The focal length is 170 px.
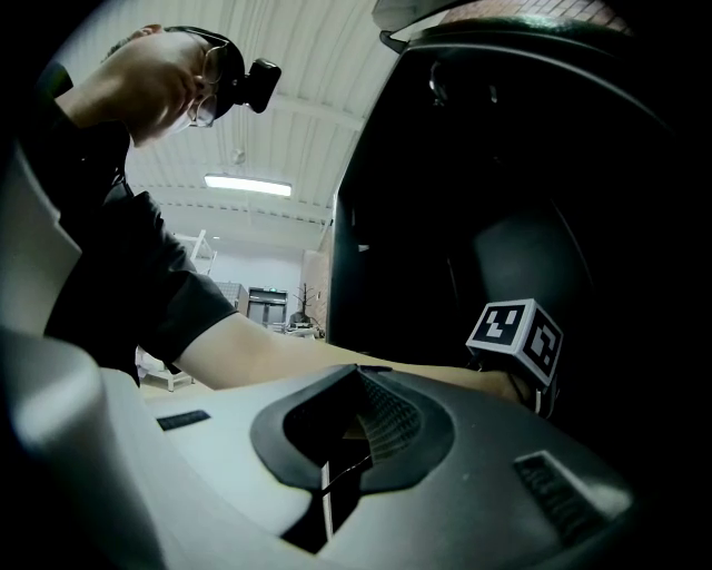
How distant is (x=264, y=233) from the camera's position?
2.77m

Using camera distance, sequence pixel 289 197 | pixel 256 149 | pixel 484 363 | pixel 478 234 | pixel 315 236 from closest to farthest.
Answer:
pixel 484 363 → pixel 478 234 → pixel 256 149 → pixel 289 197 → pixel 315 236

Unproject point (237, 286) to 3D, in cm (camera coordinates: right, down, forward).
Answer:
(-237.9, 9.4, 291.1)

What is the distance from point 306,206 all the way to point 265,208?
2.422 ft

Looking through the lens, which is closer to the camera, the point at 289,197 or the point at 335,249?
the point at 335,249

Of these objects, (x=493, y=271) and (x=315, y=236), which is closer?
(x=493, y=271)

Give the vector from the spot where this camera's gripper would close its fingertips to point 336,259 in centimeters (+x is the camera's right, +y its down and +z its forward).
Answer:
(-3.3, -9.4, 20.4)

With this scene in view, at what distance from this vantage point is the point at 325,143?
67.06 inches

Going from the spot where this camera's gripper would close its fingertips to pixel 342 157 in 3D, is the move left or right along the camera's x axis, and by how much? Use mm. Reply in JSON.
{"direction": "left", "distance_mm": 204}

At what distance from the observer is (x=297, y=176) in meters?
2.13

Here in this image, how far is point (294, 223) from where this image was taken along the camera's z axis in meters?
2.96

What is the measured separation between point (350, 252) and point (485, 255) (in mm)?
302

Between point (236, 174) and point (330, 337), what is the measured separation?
290.5 centimetres

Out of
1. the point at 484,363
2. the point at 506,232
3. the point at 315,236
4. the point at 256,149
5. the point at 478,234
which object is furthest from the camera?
the point at 315,236

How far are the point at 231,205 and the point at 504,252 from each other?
11.441ft

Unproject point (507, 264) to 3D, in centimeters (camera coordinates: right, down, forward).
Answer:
(30.6, -3.6, 27.7)

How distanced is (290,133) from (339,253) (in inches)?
87.39

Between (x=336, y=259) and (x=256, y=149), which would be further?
(x=256, y=149)

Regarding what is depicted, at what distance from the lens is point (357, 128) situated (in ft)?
4.69

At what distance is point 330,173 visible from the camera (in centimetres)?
213.6

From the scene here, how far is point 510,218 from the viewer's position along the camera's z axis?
27.0 cm

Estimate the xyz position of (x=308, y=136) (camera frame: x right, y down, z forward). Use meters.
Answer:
(-0.590, -1.740, 1.599)

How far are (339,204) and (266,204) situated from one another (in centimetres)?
286.1

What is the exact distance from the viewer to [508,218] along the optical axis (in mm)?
272

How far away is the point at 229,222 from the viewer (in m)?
2.50

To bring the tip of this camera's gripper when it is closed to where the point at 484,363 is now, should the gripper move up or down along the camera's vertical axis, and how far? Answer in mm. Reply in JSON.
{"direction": "down", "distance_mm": 37}

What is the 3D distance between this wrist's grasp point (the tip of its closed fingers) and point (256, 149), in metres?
2.66
